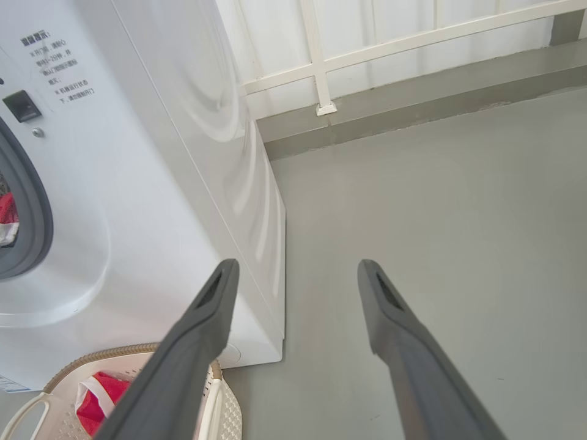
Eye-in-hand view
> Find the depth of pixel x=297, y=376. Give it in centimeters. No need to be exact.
I'd say 47cm.
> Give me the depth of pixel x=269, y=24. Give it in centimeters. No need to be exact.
Around 104cm.
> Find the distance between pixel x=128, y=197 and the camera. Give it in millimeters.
It's 274mm away.
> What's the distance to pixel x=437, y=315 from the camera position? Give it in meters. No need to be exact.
Around 0.50m.
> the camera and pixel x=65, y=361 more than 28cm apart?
yes
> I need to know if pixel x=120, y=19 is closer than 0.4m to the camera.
yes
